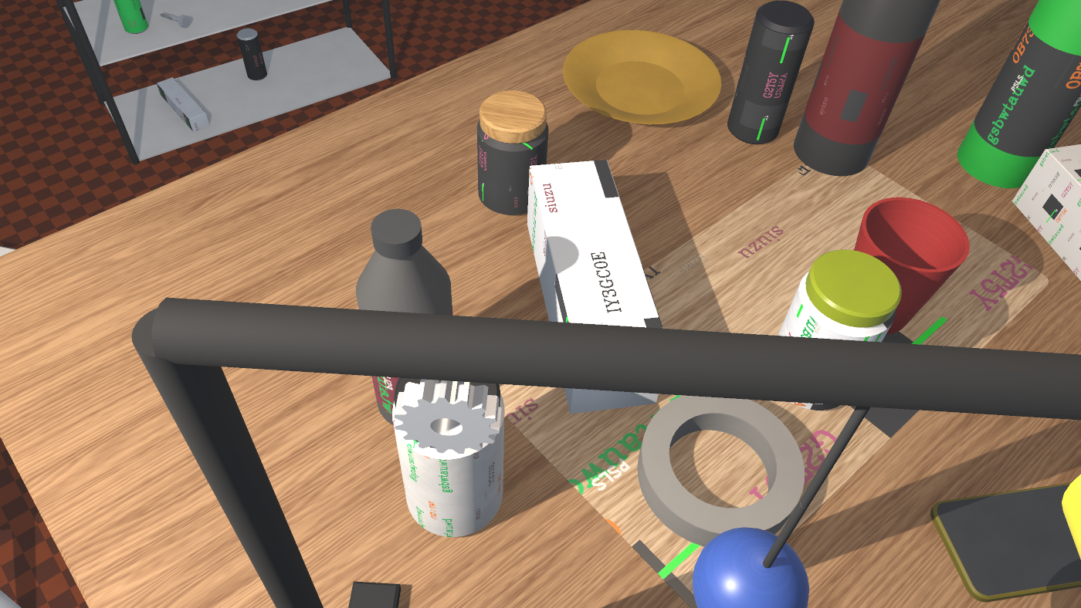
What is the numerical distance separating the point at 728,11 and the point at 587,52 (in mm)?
215

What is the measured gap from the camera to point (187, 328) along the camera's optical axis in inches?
8.01

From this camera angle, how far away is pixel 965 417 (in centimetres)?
65.7

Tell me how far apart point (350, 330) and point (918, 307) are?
58.7 cm

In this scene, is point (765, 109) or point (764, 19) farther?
point (765, 109)

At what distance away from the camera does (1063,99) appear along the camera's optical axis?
29.60 inches

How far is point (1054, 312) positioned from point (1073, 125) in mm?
292

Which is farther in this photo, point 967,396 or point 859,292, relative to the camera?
point 859,292

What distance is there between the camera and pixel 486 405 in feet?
0.738

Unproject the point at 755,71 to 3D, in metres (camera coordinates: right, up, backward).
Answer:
(0.203, 0.220, -0.798)

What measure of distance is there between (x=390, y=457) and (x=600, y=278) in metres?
0.203

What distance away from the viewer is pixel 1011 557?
1.887 ft

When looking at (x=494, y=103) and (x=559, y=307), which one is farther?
(x=494, y=103)

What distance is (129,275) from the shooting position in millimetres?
713

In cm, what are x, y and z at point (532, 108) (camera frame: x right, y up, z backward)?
(-0.7, 16.7, -72.0)

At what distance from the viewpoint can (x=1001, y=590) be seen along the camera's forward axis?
560mm

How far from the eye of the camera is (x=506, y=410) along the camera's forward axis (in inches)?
25.31
